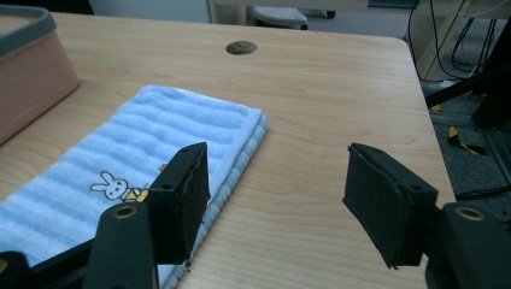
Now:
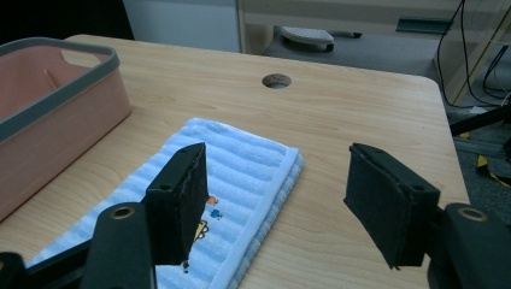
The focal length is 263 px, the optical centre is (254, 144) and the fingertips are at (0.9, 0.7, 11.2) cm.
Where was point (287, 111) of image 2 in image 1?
[252, 76]
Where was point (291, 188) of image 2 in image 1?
[253, 150]
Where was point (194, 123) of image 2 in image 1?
[147, 90]
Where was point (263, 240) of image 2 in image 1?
[222, 206]
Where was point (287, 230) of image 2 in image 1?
[250, 194]
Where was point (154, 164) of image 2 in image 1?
[100, 134]
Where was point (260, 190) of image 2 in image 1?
[220, 153]
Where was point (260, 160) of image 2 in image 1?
[220, 124]
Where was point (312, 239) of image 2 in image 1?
[278, 201]
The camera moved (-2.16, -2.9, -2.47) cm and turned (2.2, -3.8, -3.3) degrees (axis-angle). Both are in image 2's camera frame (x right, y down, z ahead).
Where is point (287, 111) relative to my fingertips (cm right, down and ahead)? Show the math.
In image 1: (252, 76)
Lens distortion: small
With the camera's turn undone = (252, 76) rotated by (-2.2, 3.8, 3.3) degrees = (273, 87)
Shift in y = 87 − 111 = -24 px
Pixels from centre = 87 − 144 = -57 px
Depth = (focal length × move down − pixels from centre × move ahead) / shift = (263 × (-2.9) − (-57) × (-2.47)) / (-24) = (-762.7 − 140.79) / (-24) = -903.49 / (-24) = 37.6 cm
Right of the camera = (x − centre x) × depth / focal length = (287 − 254) × 37.6 / 263 = 4.7 cm
Down from the camera = (y − centre y) × depth / focal length = (111 − 144) × 37.6 / 263 = -4.7 cm
From the fingertips = (right, down, depth) − fingertips = (4.7, -4.7, 37.6) − (0.9, 0.7, 11.2) = (3.8, -5.4, 26.4) cm
Would the fingertips close on that exact spot? no
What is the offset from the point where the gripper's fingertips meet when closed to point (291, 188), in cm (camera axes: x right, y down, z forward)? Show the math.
In image 1: (253, 150)
Lens distortion: small
With the camera's turn undone = (253, 150) rotated by (-2.2, 3.8, 3.3) degrees = (270, 161)
Shift in y = 161 − 188 = -27 px
Pixels from centre = 161 − 144 = 17 px
Depth = (focal length × move down − pixels from centre × move ahead) / shift = (263 × (-2.9) − 17 × (-2.47)) / (-27) = (-762.7 − (-41.99)) / (-27) = -720.71 / (-27) = 26.7 cm
Right of the camera = (x − centre x) × depth / focal length = (291 − 254) × 26.7 / 263 = 3.8 cm
Down from the camera = (y − centre y) × depth / focal length = (188 − 144) × 26.7 / 263 = 4.5 cm
From the fingertips = (right, down, depth) − fingertips = (3.8, 4.5, 26.7) − (0.9, 0.7, 11.2) = (2.9, 3.8, 15.5) cm
Would the fingertips close on that exact spot? no
